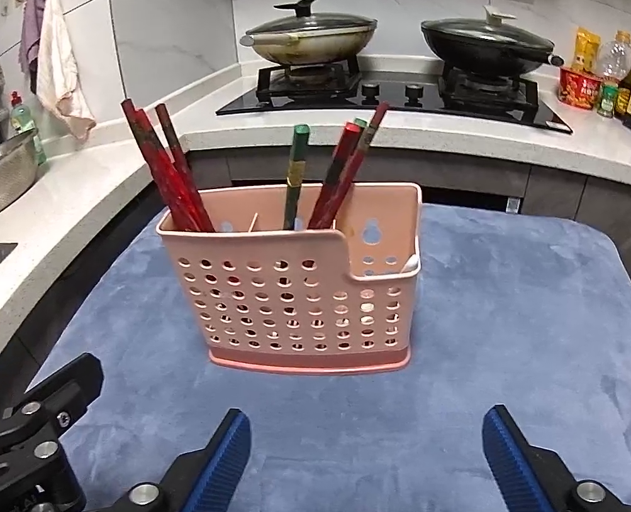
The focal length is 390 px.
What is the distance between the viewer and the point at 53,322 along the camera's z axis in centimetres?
46.5

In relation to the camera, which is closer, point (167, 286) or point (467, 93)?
point (167, 286)

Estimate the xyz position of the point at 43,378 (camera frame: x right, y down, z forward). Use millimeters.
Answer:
(-320, 122, 353)

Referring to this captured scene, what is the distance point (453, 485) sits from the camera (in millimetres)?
231

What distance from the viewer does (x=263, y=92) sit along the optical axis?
888 millimetres

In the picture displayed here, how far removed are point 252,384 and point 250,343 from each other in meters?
0.038

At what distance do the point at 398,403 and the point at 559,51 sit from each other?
3.908 feet

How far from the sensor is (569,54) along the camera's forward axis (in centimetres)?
90.4

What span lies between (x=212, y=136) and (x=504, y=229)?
22.26 inches

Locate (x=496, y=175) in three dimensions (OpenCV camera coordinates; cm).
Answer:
(32.8, -15.9, 66.1)

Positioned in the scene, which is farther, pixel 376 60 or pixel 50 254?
pixel 376 60

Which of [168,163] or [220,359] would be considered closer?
[168,163]

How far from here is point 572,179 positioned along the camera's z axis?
61.4 cm

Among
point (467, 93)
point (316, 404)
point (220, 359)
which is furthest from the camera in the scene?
point (467, 93)

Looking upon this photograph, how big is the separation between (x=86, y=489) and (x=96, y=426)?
0.209 feet

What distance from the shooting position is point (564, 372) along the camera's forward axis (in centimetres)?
29.1

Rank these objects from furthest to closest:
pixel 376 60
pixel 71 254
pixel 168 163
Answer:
pixel 376 60 > pixel 71 254 > pixel 168 163

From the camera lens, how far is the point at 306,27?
30.62 inches

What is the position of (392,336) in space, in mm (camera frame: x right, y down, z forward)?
(61, 63, 300)

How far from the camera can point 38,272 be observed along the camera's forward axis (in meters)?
0.427

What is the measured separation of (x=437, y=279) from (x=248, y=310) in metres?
0.215

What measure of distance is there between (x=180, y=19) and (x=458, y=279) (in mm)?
952

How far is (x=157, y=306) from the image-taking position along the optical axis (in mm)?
420
